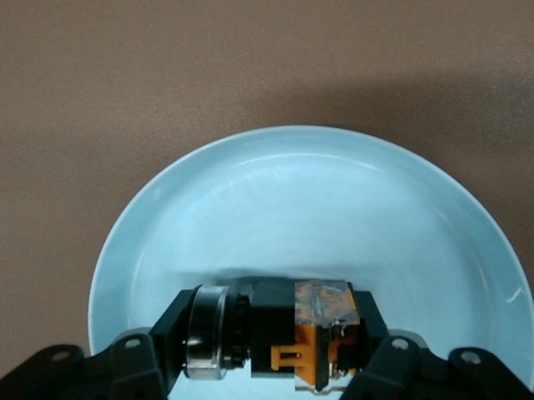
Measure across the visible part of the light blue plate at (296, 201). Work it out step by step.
Physical size ≈ 16.2 cm
Edge pixels: (112, 231), (519, 265)
Size in the image = √((519 − 112)² + (265 − 231)²) = 408 px
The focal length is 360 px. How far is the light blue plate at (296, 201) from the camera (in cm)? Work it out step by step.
Depth = focal length × physical size ÷ size in the image = 360 × 16.2 ÷ 408 = 14.3 cm
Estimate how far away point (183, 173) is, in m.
0.146
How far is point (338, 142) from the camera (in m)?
0.137
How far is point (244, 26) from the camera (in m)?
0.148
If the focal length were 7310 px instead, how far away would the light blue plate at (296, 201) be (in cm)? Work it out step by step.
Depth = focal length × physical size ÷ size in the image = 7310 × 16.2 ÷ 408 = 290.2 cm
